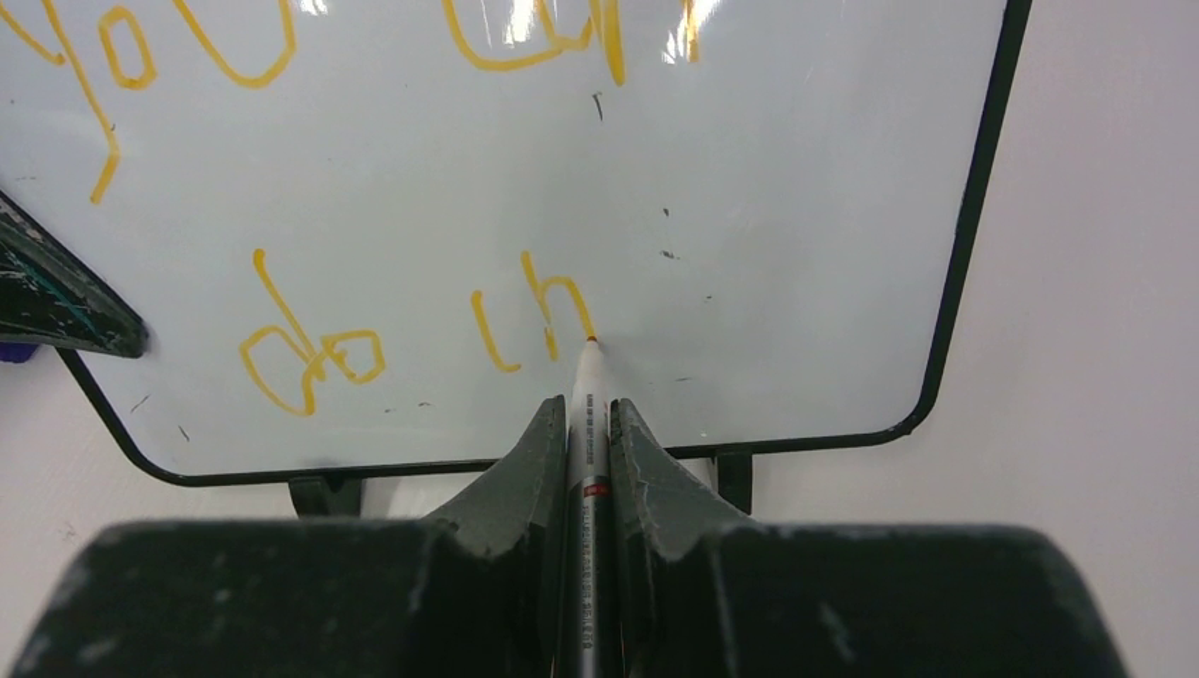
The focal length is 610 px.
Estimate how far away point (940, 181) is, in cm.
18.6
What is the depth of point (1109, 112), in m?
0.327
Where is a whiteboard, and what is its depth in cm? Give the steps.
Location: (359, 182)
Opposite edges: (61, 240), (953, 240)
Apparent size = 953 − 61 = 892 px
Physical size ≈ 29.0 cm
Distance from the camera = focal length × physical size ÷ apparent size = 610 × 29.0 ÷ 892 = 19.8 cm
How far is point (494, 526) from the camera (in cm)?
7.4
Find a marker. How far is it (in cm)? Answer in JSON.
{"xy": [588, 632], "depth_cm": 8.1}
